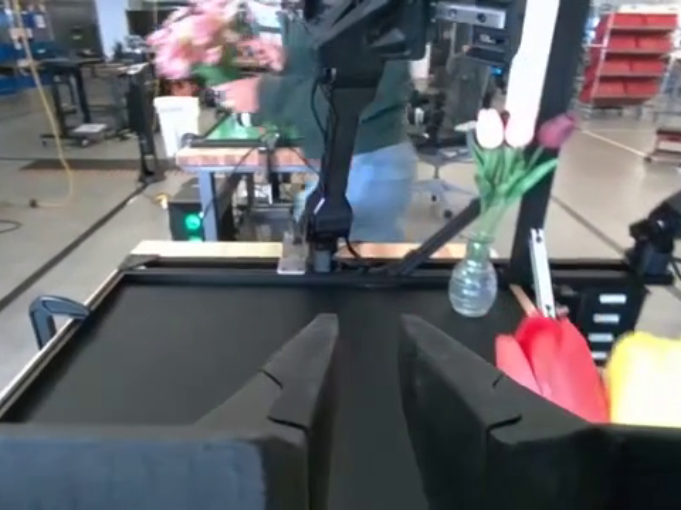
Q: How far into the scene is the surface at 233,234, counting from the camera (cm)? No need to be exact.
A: 243 centimeters.
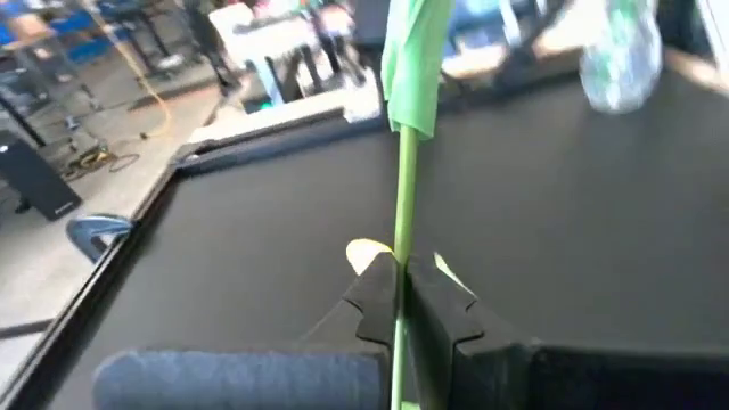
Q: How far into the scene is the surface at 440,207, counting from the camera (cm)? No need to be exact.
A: 36 centimeters.
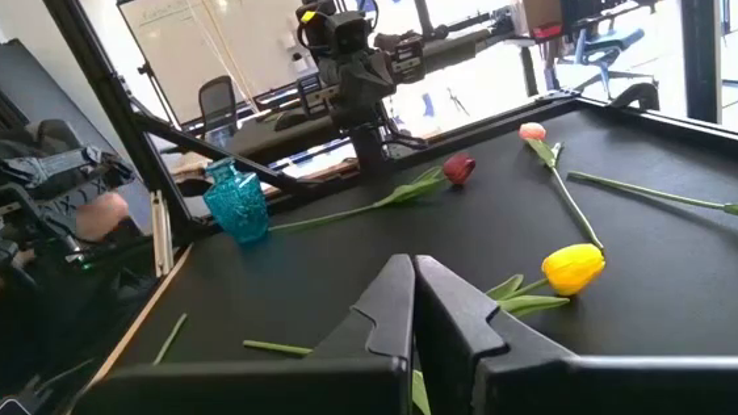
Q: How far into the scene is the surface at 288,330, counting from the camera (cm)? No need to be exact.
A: 43 centimeters.
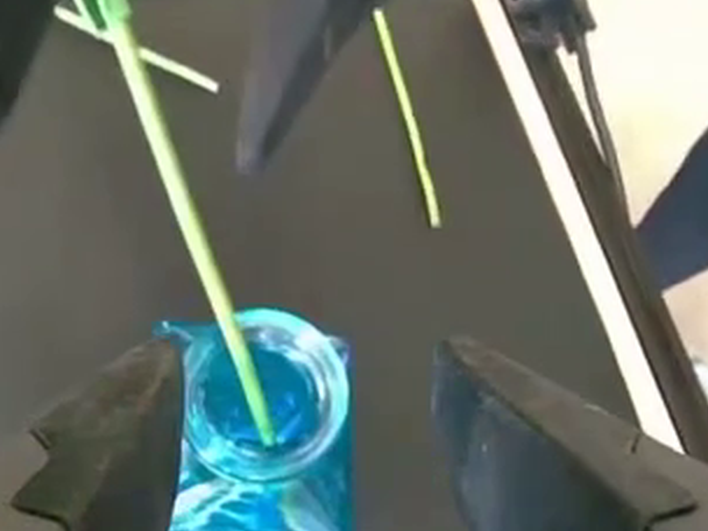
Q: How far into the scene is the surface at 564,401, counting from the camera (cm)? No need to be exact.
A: 9 centimeters.
